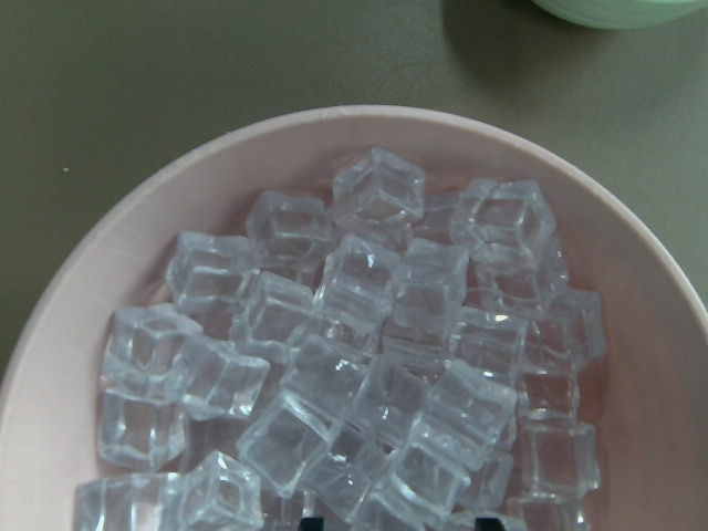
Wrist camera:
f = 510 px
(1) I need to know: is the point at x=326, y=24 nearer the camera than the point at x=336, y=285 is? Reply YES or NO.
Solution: NO
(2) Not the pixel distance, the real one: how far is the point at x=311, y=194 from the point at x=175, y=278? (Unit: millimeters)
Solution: 56 millimeters
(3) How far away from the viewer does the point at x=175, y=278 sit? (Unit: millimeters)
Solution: 178 millimeters
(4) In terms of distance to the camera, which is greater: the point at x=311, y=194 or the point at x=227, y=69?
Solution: the point at x=227, y=69
